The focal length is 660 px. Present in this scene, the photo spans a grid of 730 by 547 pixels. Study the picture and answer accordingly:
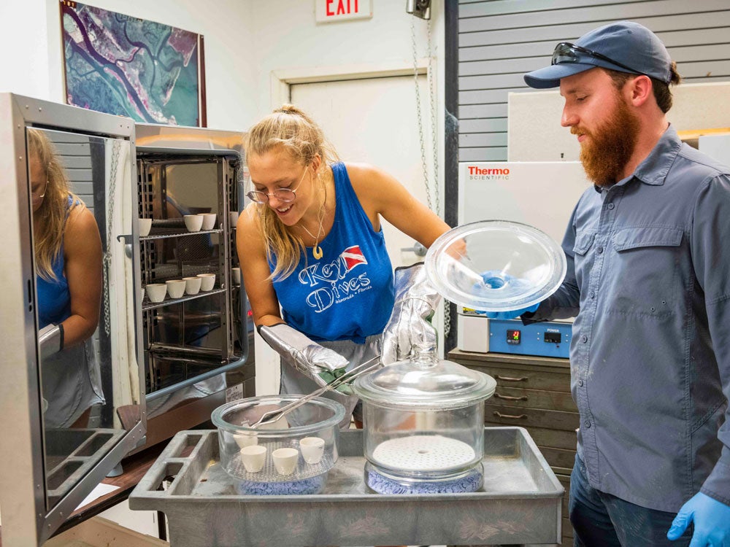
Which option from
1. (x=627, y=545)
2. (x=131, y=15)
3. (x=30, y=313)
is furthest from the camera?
(x=131, y=15)

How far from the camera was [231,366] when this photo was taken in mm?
2643

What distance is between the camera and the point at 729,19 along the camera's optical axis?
138 inches

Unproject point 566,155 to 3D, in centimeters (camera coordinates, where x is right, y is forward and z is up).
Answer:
(102, 333, 60)

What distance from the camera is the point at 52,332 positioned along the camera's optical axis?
132 cm

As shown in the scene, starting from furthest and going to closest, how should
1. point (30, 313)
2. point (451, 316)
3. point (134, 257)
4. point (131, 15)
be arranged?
point (451, 316), point (131, 15), point (134, 257), point (30, 313)

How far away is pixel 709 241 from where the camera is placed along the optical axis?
1.29 meters

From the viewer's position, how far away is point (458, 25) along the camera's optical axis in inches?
158

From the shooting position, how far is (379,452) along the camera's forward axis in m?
1.38

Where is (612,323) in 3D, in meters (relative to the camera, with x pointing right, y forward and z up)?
(0.55, 1.45, -0.11)

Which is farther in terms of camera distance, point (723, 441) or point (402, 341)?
point (402, 341)

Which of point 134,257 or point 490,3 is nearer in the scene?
point 134,257

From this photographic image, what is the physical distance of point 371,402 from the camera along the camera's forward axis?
1.40 meters

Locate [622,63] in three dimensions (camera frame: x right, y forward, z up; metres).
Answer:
(0.58, 1.47, 0.47)

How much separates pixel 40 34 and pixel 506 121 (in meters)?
2.53

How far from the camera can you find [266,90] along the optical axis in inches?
181

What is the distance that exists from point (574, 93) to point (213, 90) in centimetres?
303

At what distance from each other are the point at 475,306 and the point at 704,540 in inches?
25.6

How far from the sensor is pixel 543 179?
3166mm

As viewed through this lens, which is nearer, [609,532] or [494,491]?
[494,491]

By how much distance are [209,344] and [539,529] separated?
1719 millimetres

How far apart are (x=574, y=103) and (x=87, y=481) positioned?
144 centimetres

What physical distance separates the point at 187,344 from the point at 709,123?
8.37 feet
